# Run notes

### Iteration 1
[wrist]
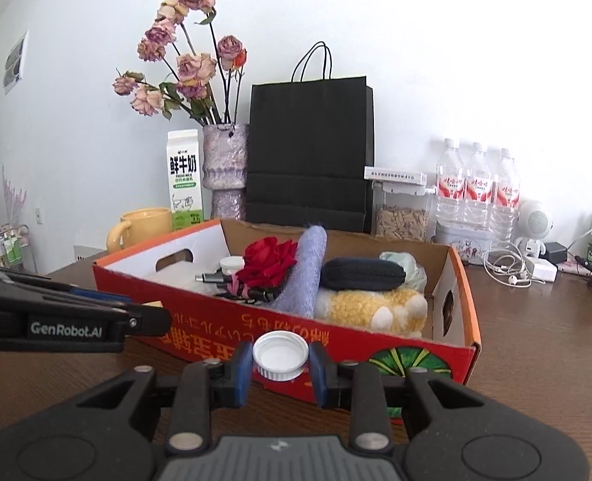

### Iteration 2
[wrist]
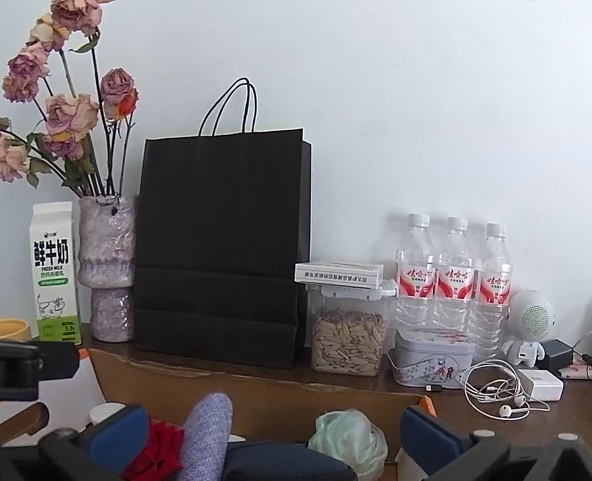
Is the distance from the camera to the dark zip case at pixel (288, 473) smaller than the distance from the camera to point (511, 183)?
Yes

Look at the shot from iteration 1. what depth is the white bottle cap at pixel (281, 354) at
Approximately 5.6 inches

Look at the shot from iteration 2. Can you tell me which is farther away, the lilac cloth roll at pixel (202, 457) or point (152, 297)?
Point (152, 297)

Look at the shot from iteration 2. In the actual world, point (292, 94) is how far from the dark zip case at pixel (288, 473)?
Approximately 22.6 inches

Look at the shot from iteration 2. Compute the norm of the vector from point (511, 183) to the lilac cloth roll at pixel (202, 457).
Approximately 23.6 inches

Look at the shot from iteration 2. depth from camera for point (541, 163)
Approximately 21.7 inches

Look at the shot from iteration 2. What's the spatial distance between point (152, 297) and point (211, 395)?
Approximately 14.6 inches

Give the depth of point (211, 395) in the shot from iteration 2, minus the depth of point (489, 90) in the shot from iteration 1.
-12.2 inches

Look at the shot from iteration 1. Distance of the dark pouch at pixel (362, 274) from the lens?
Approximately 9.8 inches

